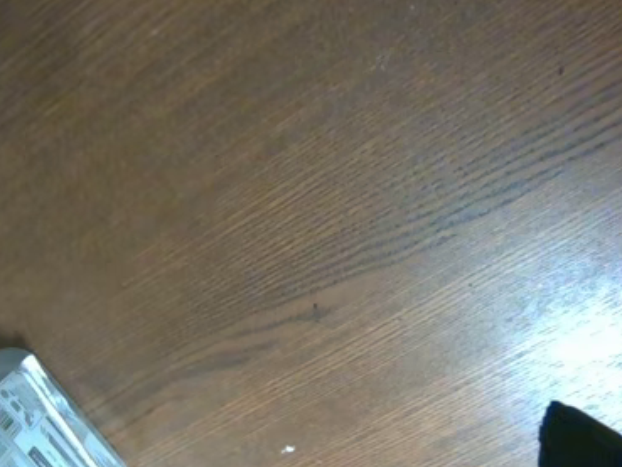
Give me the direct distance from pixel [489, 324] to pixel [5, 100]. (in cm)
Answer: 28.1 cm
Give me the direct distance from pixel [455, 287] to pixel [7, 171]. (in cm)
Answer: 24.6 cm
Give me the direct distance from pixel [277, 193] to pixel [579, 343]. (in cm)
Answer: 17.8 cm
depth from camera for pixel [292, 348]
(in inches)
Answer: 11.9 in
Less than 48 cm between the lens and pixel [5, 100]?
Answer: yes
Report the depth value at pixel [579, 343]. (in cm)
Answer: 30.8 cm
